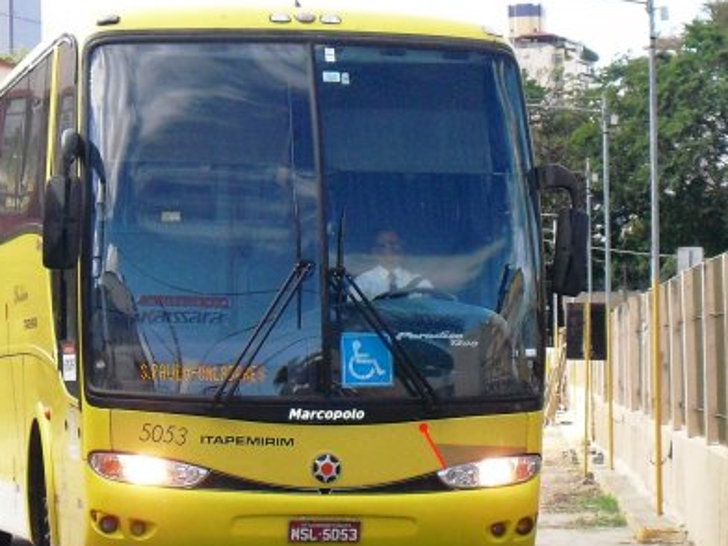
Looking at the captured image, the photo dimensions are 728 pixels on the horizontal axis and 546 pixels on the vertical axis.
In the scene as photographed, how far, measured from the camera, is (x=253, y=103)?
42.6 feet

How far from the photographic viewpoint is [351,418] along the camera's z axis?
41.3ft

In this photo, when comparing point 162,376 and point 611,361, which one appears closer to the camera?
point 162,376

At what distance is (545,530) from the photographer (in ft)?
75.2

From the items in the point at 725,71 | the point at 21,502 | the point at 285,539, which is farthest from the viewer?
the point at 725,71

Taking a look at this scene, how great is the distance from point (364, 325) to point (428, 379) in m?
0.47

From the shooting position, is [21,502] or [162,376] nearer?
[162,376]

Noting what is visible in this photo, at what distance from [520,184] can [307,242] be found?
1364 millimetres

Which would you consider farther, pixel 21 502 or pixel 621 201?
pixel 621 201

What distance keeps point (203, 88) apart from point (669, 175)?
61.8 meters

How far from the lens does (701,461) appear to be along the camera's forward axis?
61.7ft

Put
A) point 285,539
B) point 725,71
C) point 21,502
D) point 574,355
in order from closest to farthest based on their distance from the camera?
point 285,539, point 21,502, point 574,355, point 725,71

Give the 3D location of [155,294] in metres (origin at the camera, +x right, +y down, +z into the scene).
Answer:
(-1.16, 0.12, 12.56)

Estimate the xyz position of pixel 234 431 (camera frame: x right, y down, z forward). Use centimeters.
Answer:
(-71, 88, 1248)

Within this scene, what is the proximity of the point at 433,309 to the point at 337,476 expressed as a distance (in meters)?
1.09

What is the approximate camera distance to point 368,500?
12.6 m

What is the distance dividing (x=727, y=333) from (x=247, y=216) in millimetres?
5291

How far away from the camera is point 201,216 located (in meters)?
12.7

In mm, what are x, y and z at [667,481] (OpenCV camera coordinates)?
(3051, 2100, 22739)

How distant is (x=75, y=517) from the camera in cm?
1292

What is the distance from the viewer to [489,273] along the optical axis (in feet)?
42.3

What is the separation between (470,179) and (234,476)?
7.23 ft

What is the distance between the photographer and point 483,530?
1282cm
